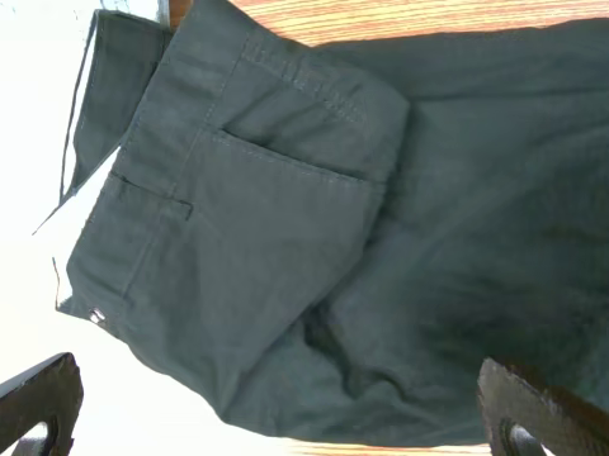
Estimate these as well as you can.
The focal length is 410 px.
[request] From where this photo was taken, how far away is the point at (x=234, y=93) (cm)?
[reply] 29.1
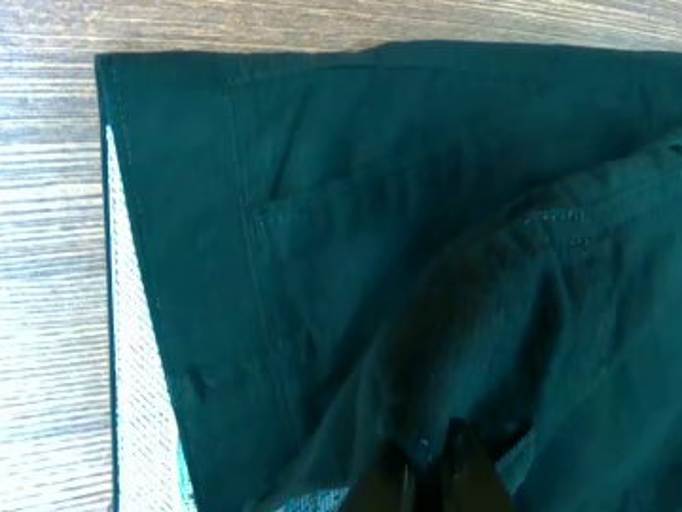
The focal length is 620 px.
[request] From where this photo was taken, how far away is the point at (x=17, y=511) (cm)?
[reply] 21.4
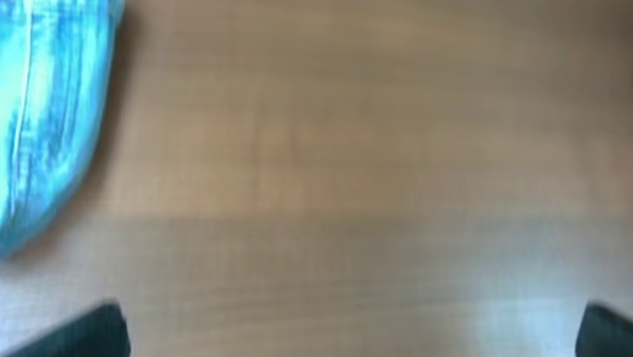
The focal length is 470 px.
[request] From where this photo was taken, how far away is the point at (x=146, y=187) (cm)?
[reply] 37.9
